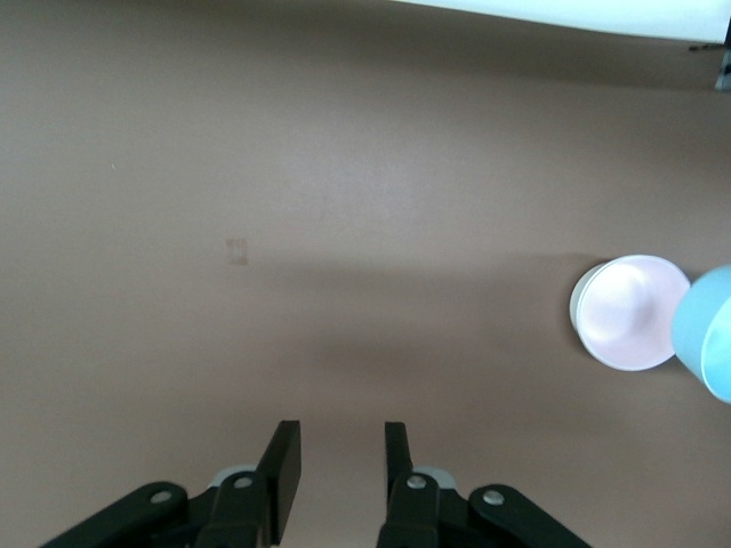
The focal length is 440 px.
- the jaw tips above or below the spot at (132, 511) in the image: above
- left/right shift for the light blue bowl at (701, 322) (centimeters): right: 31.0
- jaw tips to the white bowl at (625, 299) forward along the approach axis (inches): 12.9
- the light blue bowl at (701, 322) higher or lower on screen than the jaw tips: higher
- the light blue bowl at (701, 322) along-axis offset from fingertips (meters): 0.232
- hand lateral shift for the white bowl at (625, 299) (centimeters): right: 29.5
